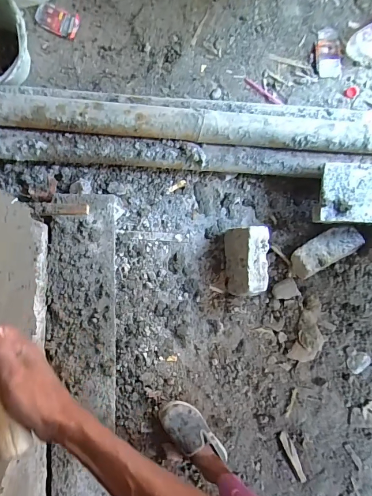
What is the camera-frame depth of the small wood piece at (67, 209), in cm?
73.9
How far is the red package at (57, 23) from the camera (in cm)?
106.4
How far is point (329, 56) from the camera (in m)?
1.133
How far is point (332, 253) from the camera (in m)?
0.966
